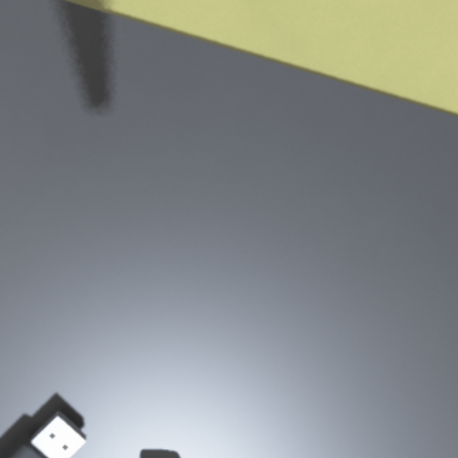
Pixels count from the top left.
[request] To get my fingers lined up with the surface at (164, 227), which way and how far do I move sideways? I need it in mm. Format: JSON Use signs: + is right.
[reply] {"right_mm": 27}
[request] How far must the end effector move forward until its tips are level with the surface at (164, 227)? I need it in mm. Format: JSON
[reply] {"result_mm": 88}
